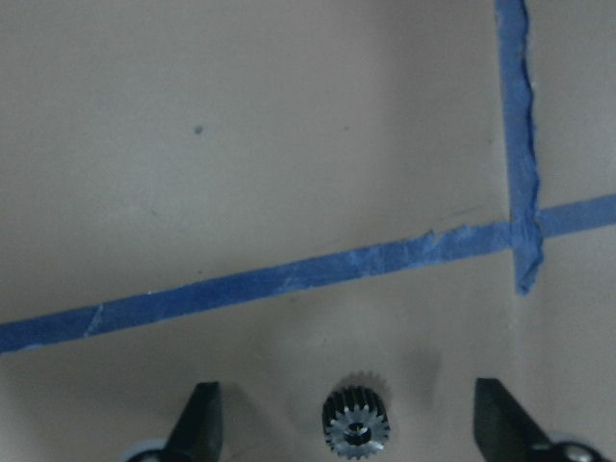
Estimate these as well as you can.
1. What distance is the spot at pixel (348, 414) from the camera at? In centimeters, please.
Roughly 14.7 cm
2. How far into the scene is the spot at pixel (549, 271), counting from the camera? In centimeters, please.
Roughly 14.7 cm
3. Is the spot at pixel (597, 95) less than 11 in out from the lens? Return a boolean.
True
